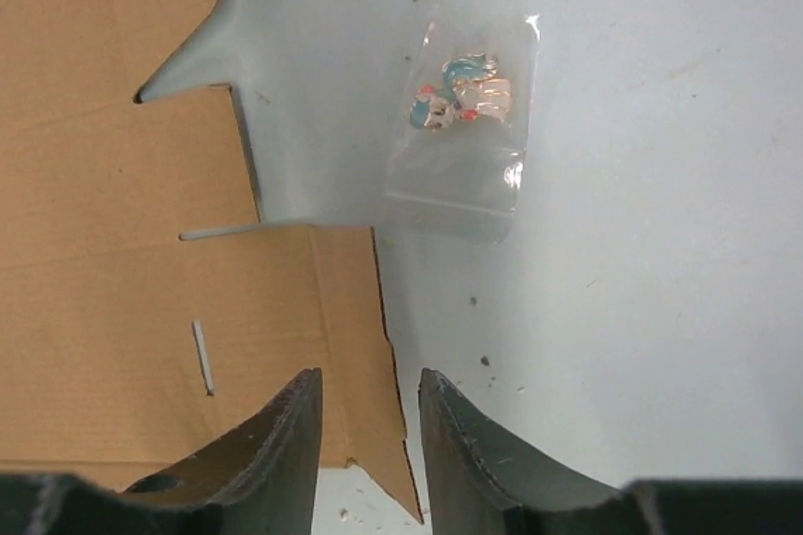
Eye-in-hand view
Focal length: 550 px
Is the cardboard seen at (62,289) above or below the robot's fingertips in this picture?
Above
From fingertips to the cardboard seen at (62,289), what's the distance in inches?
Roughly 5.8 inches
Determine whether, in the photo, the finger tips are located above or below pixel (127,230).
Below
